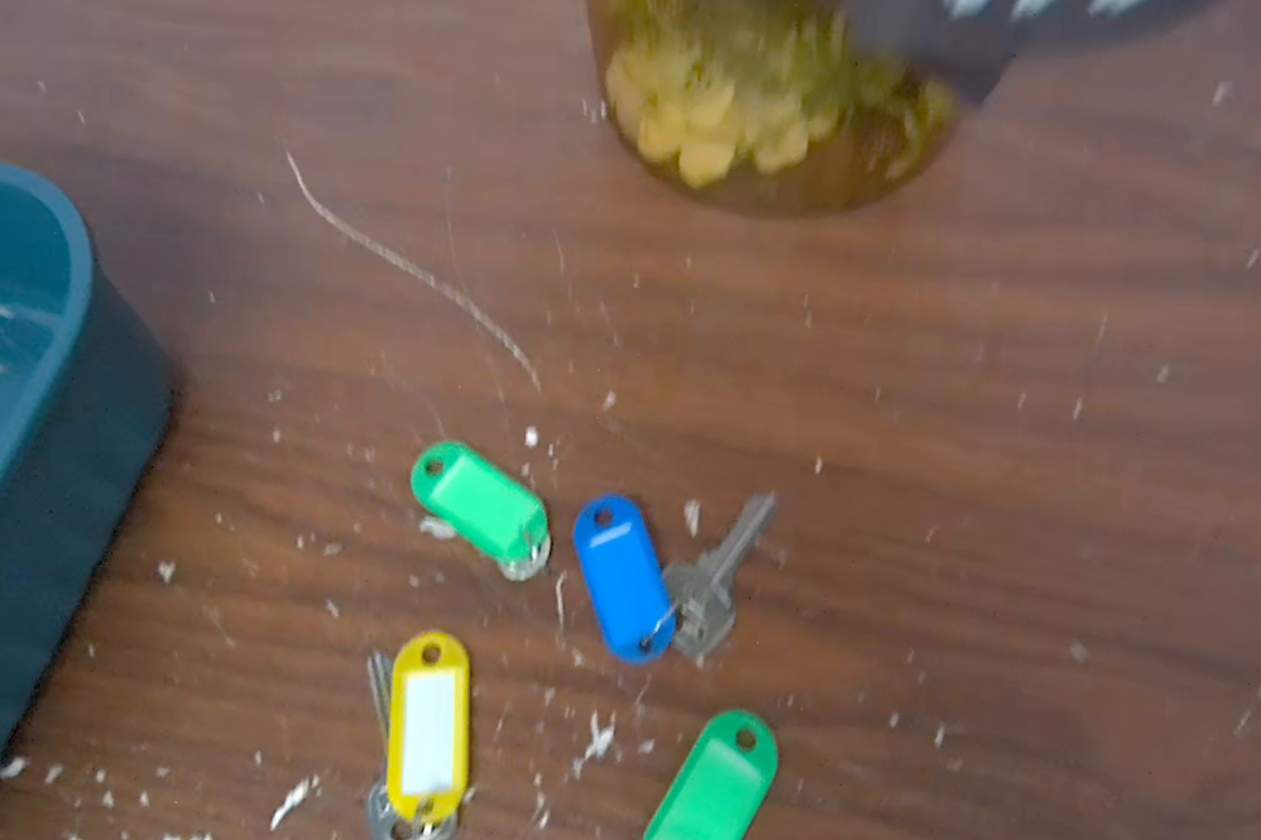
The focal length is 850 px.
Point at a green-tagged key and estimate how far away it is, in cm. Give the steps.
Position in the image: (493, 510)
Edges: (422, 453), (547, 557)
Span in the image = √((547 − 422)² + (557 − 453)²) = 163 px
True span ≈ 5.3 cm
Depth = focal length × true span / span in the image = 850 × 5.3 / 163 = 27.6 cm
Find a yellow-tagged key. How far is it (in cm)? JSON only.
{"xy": [434, 668], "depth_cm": 25.1}
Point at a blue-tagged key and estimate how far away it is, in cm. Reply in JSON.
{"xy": [610, 532], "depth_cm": 26.2}
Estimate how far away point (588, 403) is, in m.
0.29
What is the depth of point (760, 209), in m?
0.31
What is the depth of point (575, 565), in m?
0.27
